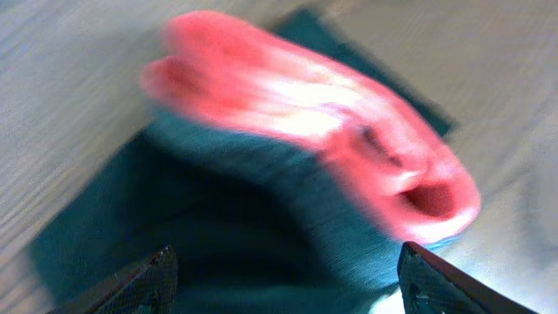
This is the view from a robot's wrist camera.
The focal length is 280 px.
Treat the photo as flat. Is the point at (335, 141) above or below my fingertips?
above
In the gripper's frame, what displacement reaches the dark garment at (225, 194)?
left by 39mm, down by 39mm, forward by 96mm
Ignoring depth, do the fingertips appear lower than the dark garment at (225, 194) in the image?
yes
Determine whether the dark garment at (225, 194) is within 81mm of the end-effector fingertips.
no
